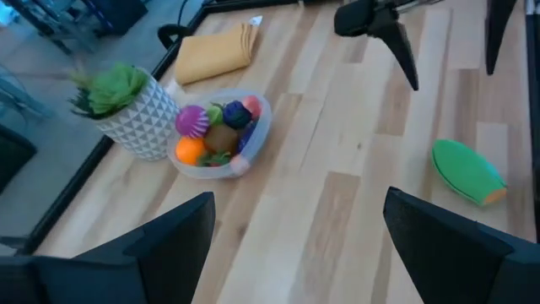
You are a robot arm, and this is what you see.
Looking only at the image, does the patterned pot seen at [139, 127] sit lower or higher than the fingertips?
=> higher
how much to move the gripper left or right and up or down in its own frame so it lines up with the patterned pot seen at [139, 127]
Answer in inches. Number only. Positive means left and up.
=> (+9.4, -2.3)
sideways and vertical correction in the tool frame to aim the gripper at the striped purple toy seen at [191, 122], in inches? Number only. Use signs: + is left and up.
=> (+5.4, -1.7)
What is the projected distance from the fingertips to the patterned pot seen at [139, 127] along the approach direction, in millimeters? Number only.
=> 354
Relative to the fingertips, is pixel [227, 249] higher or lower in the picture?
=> lower
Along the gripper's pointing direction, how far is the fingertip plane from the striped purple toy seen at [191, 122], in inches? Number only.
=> 12.7
